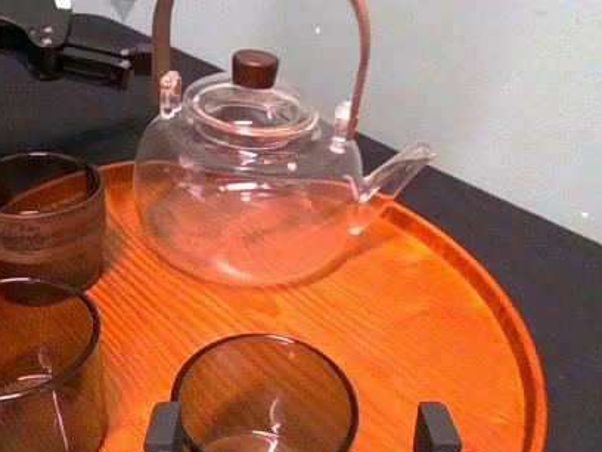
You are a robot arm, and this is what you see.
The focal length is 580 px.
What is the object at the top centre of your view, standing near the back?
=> It is a clear glass teapot with a tall overhead handle and a dark wooden knob on its lid.
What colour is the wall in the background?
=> Pale grey
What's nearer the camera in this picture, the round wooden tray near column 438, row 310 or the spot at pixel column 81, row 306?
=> spot at pixel column 81, row 306
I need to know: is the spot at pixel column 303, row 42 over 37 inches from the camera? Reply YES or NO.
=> NO
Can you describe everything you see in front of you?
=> A round, orange-toned wooden tray sits on a dark surface, holding a clear glass teapot and three brown-tinted cups, one of them with a wooden-looking band. A pale wall is behind it, part of a black mechanical device shows at the top left, and two dark gripper tips poke in at the bottom edge.
